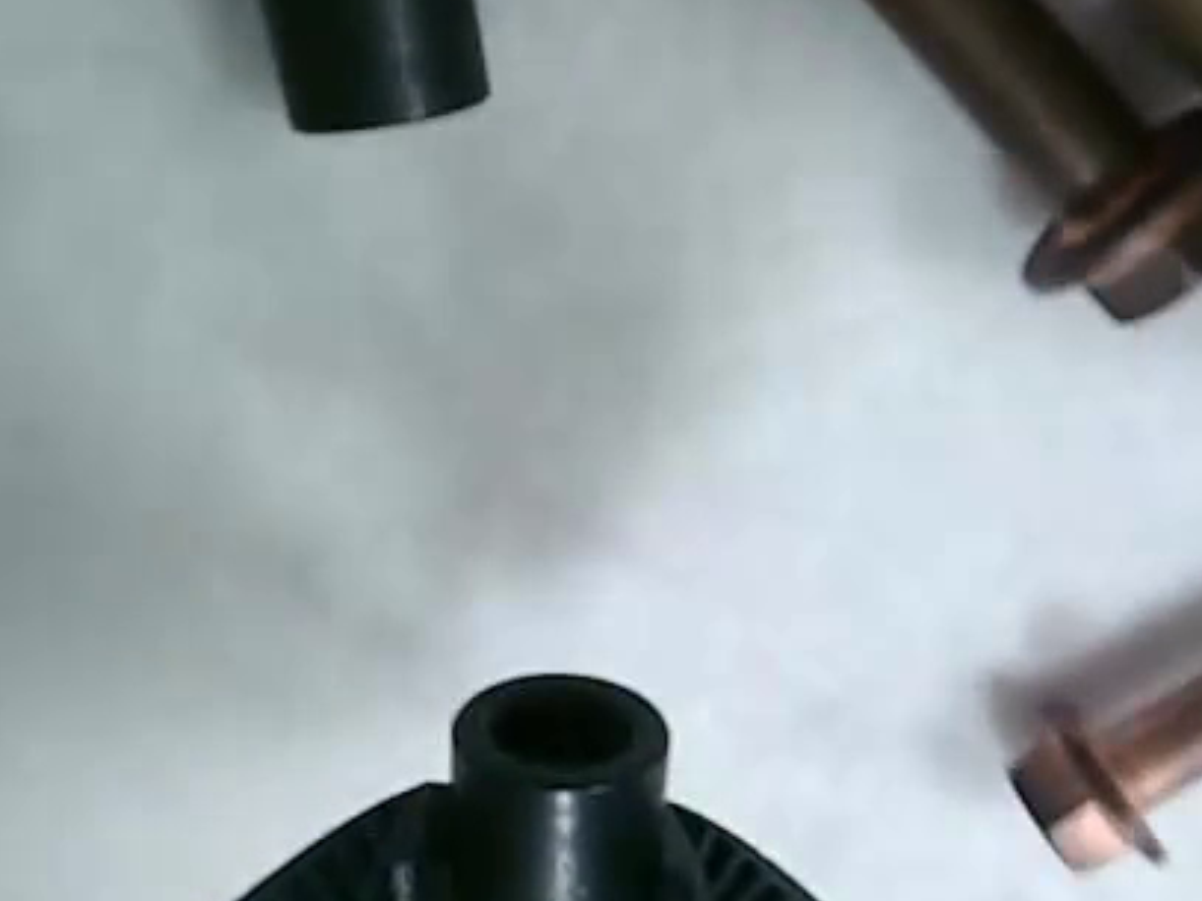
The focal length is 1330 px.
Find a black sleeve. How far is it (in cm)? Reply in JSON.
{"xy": [559, 884], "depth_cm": 11.6}
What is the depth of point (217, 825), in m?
0.167
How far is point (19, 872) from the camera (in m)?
0.173
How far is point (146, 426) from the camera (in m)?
0.140
